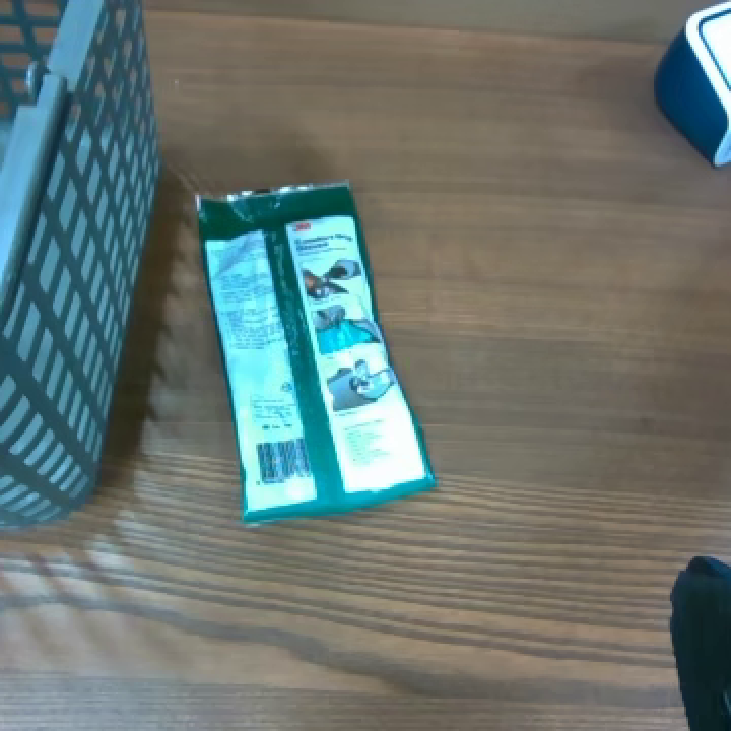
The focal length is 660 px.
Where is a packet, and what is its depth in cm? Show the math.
Position in the image: (325, 427)
Edge pixels: (223, 362), (382, 337)
Span in the image = √((382 - 223)² + (362 - 337)²) = 161 px
Actual span ≈ 12.3 cm
Depth = focal length × actual span / span in the image = 660 × 12.3 / 161 = 50.4 cm
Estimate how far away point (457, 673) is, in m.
0.427
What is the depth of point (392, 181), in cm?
61.0
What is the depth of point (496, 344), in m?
0.537
